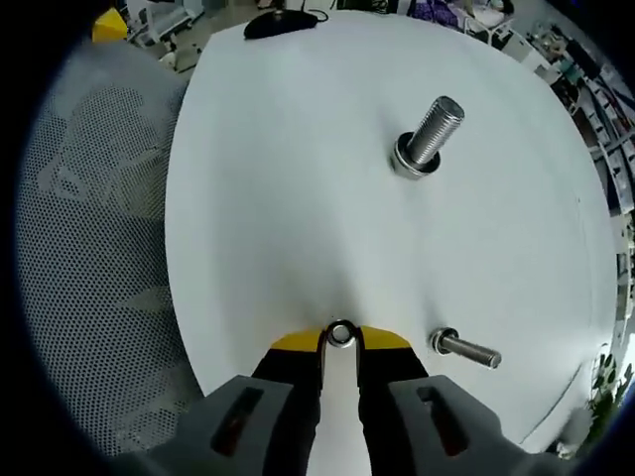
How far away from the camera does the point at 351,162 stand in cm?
14.7

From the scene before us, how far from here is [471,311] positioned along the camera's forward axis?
0.426 ft

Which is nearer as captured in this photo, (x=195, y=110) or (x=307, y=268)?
(x=307, y=268)

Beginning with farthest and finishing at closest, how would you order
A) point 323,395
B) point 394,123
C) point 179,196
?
point 394,123 > point 179,196 > point 323,395

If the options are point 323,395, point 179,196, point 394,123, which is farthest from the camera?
point 394,123

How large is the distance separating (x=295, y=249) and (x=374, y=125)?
0.394 ft

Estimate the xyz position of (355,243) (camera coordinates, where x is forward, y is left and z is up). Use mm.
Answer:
(136, -15, -4)

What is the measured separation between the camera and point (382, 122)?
0.517ft

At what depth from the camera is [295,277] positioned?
5.09 inches

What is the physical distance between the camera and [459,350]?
90 millimetres

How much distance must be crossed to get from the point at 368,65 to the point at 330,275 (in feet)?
0.744

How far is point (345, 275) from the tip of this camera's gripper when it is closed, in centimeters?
3.2

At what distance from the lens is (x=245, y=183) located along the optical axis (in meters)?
0.140

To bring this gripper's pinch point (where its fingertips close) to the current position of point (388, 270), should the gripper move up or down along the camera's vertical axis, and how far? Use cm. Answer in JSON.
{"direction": "up", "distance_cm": 3.4}

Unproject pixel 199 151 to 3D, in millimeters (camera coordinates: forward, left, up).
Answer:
(145, 115, 75)

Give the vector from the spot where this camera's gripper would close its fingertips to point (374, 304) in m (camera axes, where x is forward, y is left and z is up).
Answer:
(0.001, -0.016, 0.012)

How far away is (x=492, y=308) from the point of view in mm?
131

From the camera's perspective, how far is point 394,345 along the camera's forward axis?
80mm

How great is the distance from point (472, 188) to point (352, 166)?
0.356 ft

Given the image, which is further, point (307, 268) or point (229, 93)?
point (229, 93)

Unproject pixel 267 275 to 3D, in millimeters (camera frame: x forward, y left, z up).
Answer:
(129, 41, -24)

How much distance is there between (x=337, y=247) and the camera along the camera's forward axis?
13.5 centimetres

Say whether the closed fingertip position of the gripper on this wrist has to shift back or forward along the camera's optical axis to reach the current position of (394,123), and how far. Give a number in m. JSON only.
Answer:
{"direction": "forward", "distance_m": 0.031}

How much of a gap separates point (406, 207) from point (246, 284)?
0.121 m

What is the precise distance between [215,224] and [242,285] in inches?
1.87

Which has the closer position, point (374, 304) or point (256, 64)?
point (374, 304)

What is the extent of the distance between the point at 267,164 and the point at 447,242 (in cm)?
14.6
